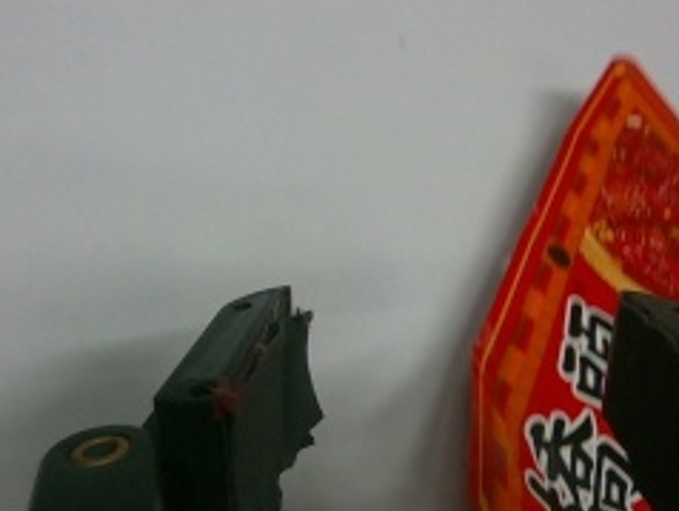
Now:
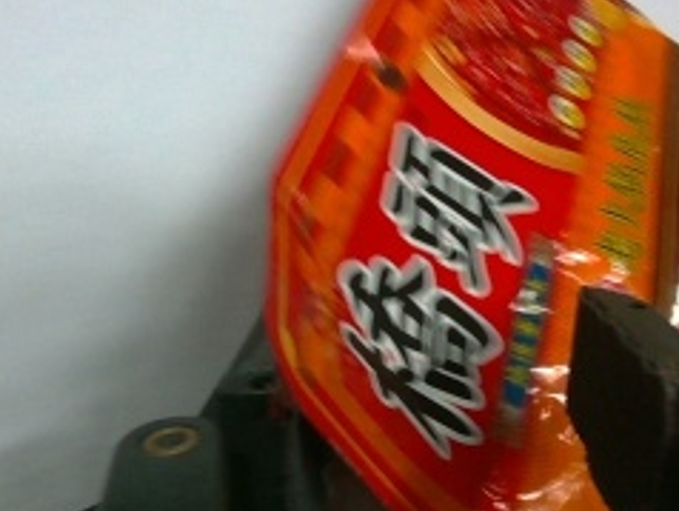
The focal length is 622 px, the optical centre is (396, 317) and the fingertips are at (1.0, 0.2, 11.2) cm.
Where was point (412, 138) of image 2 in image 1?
[576, 307]
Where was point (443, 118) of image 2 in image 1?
[600, 289]
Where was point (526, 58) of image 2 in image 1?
[662, 236]
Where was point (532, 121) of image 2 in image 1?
[668, 291]
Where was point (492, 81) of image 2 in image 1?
[636, 256]
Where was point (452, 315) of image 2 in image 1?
[611, 458]
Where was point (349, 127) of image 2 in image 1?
[530, 301]
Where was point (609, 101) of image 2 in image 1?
out of view
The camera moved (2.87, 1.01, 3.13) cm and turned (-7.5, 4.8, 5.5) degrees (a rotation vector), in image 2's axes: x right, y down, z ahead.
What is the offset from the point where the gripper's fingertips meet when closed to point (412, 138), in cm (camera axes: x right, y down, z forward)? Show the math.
Same point in image 1: (576, 307)
Lens distortion: small
With the camera's turn undone = (576, 307) rotated by (7.5, -4.8, -5.5) degrees = (517, 211)
Shift in x = 517 - 412 = 105 px
Pixels from centre = 517 - 396 = 121 px
Depth = (focal length × move right - pixels from centre × move ahead) / shift = (622 × 2.87 - 121 × 3.13) / 105 = (1785.14 - 378.73) / 105 = 1406.41 / 105 = 13.4 cm
Right of the camera = (x - centre x) × depth / focal length = (412 - 396) × 13.4 / 622 = 0.3 cm
Down from the camera = (y - centre y) × depth / focal length = (138 - 317) × 13.4 / 622 = -3.9 cm
Offset = (right, down, depth) - fingertips = (0.3, -3.9, 13.4) - (1.0, 0.2, 11.2) = (-0.7, -4.1, 2.2) cm
Between the fingers? no
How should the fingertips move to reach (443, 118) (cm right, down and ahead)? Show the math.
Same point in image 1: (600, 289)
Lens distortion: small
With the camera's turn undone = (600, 289) rotated by (7.5, -4.8, -5.5) degrees = (539, 191)
Shift in x = 539 - 443 = 96 px
Pixels from centre = 539 - 396 = 143 px
Depth = (focal length × move right - pixels from centre × move ahead) / shift = (622 × 2.87 - 143 × 3.13) / 96 = (1785.14 - 447.59) / 96 = 1337.55 / 96 = 13.9 cm
Right of the camera = (x - centre x) × depth / focal length = (443 - 396) × 13.9 / 622 = 1.1 cm
Down from the camera = (y - centre y) × depth / focal length = (118 - 317) × 13.9 / 622 = -4.4 cm
Offset = (right, down, depth) - fingertips = (1.1, -4.4, 13.9) - (1.0, 0.2, 11.2) = (0.1, -4.6, 2.7) cm
Between the fingers? no
